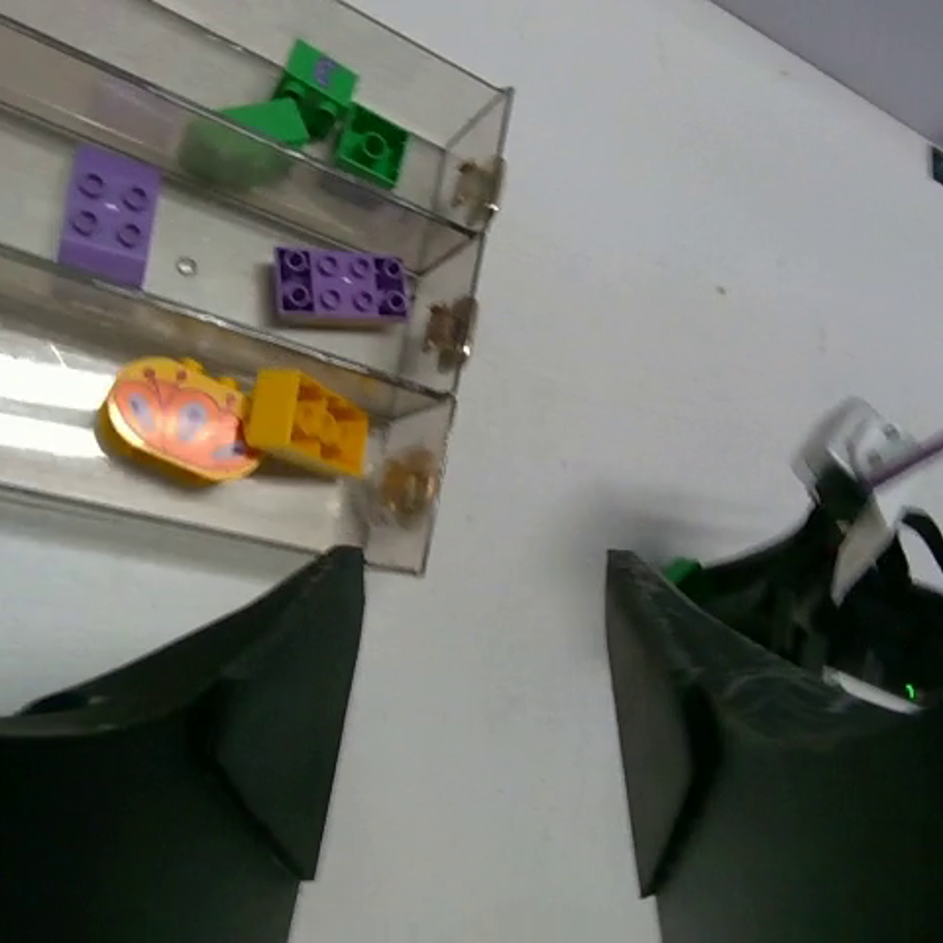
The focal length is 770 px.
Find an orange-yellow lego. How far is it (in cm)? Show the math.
Location: (299, 423)
Endpoints: (297, 464), (322, 388)
Apparent size = √((322 − 297)² + (464 − 388)²) = 80 px
Physical size ≈ 3.4 cm
Distance from the camera = focal length × physical size / apparent size = 770 × 3.4 / 80 = 32.7 cm
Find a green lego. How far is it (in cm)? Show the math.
Location: (374, 142)
Endpoints: (340, 131), (400, 159)
Apparent size = √((400 − 340)² + (159 − 131)²) = 66 px
Physical size ≈ 3.4 cm
Distance from the camera = focal length × physical size / apparent size = 770 × 3.4 / 66 = 39.7 cm
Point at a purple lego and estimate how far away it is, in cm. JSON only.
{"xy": [112, 195], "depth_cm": 31.3}
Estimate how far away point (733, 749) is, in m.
0.06
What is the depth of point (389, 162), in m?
0.39
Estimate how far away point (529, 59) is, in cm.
46.5
